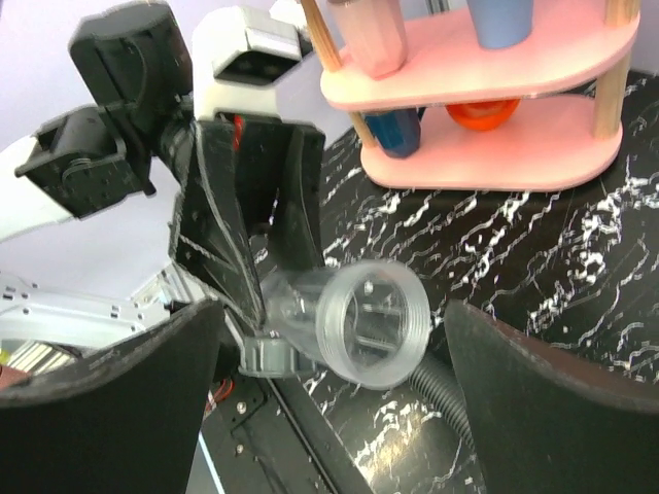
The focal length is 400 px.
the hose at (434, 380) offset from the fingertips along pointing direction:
102 millimetres
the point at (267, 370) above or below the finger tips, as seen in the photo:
below
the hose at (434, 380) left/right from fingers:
117 millimetres right
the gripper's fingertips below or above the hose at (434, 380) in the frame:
above
